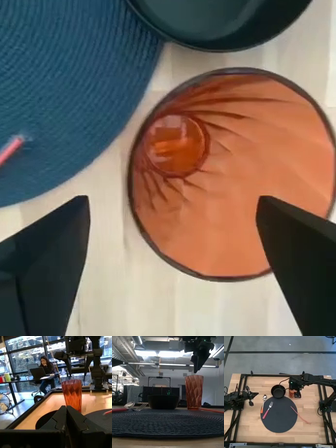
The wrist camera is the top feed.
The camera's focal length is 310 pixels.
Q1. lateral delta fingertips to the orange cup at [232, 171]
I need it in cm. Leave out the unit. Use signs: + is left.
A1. -8.3

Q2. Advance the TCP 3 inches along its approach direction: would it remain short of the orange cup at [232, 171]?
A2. yes

